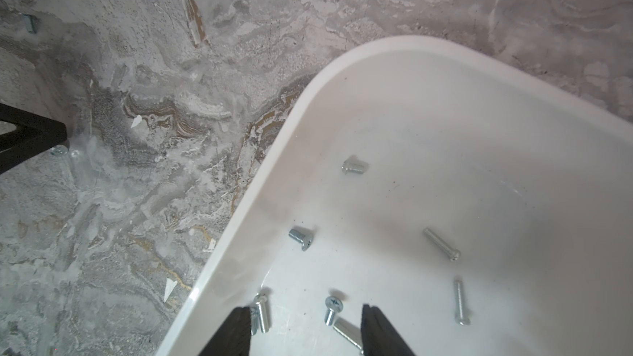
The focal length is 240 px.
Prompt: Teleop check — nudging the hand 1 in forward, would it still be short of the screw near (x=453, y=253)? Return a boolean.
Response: True

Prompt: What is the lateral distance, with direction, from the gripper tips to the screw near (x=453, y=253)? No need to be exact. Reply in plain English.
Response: 4 in to the right, roughly.

